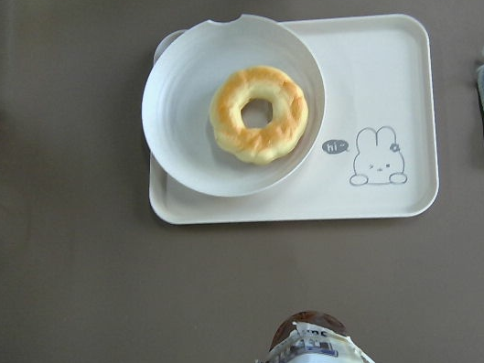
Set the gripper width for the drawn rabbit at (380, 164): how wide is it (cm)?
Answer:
Best guess: 4.8 cm.
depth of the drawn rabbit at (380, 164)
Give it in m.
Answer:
0.453 m from the camera.
